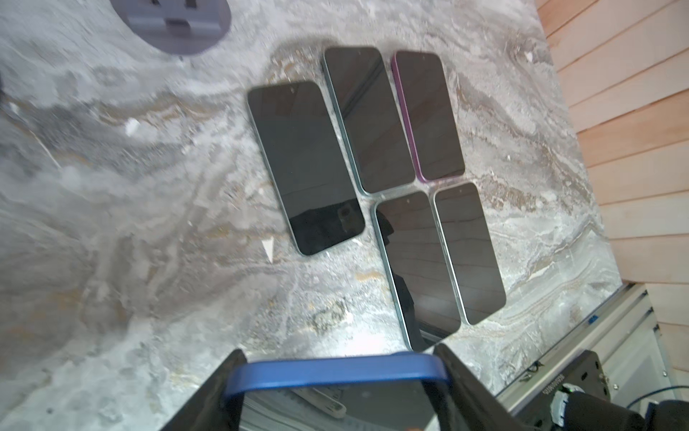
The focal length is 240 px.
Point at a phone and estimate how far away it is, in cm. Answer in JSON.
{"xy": [298, 139], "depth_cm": 21.3}
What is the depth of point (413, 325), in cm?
23.3
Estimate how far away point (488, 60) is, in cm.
34.6
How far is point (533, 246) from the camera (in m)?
0.328
